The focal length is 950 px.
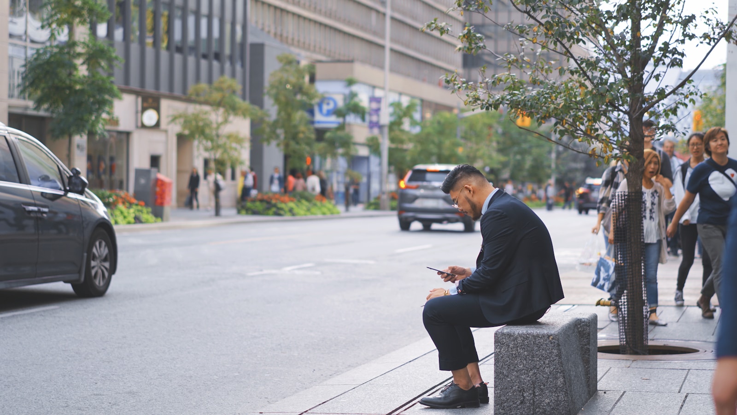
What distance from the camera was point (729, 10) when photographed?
9531 millimetres

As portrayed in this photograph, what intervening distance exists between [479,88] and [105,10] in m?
20.5

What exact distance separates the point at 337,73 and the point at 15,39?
32.9 meters

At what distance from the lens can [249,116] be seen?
37.1 meters

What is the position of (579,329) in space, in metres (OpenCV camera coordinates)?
(1.23, 0.71, 5.53)

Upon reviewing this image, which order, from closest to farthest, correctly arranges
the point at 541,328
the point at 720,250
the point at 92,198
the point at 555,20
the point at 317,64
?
the point at 541,328 < the point at 555,20 < the point at 720,250 < the point at 92,198 < the point at 317,64

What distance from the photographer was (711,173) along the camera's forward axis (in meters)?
8.30

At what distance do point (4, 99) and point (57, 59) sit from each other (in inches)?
231

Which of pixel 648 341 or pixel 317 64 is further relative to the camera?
pixel 317 64

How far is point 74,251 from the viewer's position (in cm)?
981

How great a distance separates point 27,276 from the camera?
9117mm

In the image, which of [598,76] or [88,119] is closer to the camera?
[598,76]

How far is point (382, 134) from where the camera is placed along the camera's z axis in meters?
50.2

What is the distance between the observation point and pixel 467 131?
228 feet

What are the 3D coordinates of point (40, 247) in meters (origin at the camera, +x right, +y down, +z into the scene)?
(-3.20, 0.39, 9.23)

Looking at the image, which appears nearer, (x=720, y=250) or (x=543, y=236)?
(x=543, y=236)

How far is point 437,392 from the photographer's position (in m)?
5.77

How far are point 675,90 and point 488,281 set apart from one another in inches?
102

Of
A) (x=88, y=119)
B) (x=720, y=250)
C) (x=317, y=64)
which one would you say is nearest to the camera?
(x=720, y=250)

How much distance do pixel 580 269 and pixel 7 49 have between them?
22.2 meters

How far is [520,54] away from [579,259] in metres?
9.40

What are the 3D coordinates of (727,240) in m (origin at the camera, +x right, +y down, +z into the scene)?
(0.81, 0.07, 2.13)

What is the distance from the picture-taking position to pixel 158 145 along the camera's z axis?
41031mm
